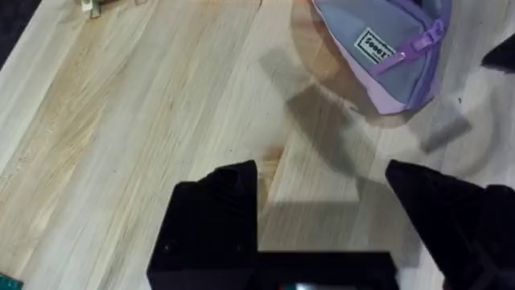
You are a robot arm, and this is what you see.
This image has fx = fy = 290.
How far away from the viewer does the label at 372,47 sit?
approximately 11.0 in
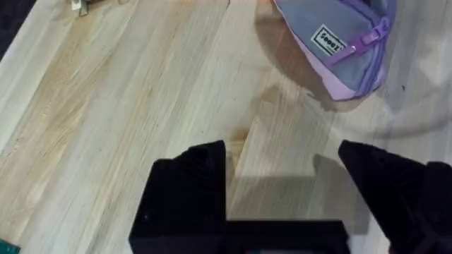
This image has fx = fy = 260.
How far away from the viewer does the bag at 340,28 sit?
approximately 10.3 in
